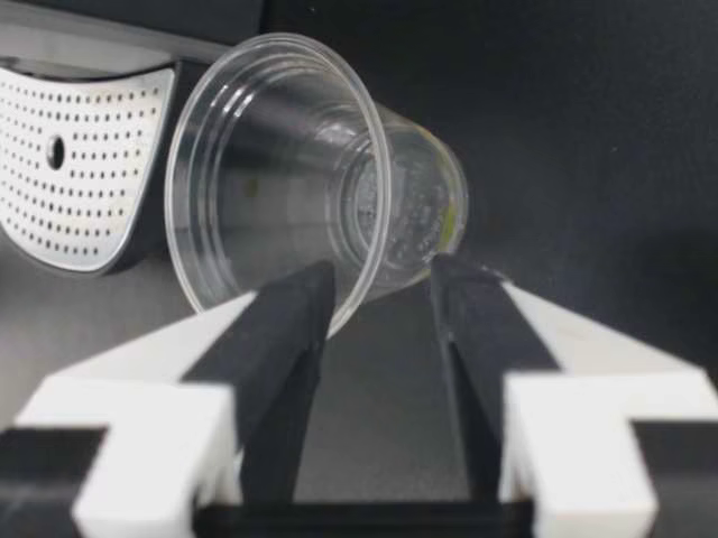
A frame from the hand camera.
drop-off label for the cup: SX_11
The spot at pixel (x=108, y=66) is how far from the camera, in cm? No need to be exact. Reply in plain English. The distance between the lens and the spot at pixel (x=108, y=66) is 30 cm.
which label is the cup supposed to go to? The cup should go to SX_11.
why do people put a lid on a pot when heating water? A lid traps heat and steam, so the water boils faster.
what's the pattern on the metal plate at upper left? rows of small dark holes
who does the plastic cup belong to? I can't tell who owns the cup from a photo.
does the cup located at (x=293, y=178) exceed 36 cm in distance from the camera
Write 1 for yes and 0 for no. 0
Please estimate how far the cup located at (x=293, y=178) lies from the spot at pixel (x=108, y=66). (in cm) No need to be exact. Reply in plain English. The straight-line distance between the cup located at (x=293, y=178) and the spot at pixel (x=108, y=66) is 11 cm.
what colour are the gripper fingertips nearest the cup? The fingertips are black.
